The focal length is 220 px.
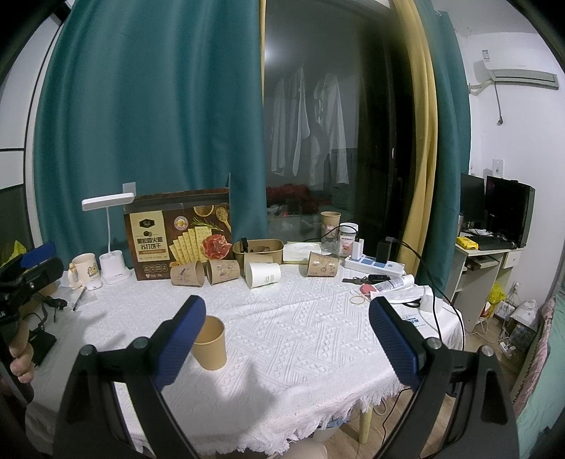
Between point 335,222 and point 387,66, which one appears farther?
point 387,66

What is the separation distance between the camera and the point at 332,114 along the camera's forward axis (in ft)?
3.758

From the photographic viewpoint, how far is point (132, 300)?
464mm

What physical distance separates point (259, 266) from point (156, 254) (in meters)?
0.317

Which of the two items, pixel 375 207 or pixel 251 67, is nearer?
pixel 251 67

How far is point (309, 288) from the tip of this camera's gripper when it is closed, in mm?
455

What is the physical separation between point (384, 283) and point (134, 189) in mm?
824

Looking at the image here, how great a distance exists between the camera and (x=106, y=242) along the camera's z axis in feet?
1.901

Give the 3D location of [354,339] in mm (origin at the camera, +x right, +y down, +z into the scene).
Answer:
(136, 204, 377)

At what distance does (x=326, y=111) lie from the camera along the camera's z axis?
1.115 metres

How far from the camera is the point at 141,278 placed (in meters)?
0.566

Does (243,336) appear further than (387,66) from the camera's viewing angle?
No

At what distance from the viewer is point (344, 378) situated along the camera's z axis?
11.45 inches

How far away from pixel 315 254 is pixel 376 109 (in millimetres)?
1017

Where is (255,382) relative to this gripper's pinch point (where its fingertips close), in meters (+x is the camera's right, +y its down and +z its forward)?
(-0.050, 0.199, 0.159)

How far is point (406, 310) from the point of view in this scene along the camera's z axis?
44.0 centimetres

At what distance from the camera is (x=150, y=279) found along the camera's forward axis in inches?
22.73

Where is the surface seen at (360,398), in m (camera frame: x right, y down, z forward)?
(0.127, 0.274, 0.273)

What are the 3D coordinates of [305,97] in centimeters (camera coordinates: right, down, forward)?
(10.9, -76.6, 102.1)

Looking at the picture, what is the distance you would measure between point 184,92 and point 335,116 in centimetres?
93.3

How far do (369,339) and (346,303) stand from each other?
13.5 centimetres

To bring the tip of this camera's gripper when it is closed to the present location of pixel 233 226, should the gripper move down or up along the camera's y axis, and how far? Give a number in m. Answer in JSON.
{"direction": "up", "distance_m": 0.070}

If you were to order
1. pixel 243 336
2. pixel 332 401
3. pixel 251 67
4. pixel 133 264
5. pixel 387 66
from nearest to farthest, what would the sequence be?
pixel 332 401 < pixel 243 336 < pixel 251 67 < pixel 133 264 < pixel 387 66

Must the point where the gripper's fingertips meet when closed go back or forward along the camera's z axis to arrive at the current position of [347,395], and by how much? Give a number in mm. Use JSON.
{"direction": "forward", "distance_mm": 130}

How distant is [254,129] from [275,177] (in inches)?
17.91

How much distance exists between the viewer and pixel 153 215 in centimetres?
53.2

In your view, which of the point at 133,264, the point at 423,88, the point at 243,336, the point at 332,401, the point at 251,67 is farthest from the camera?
the point at 423,88
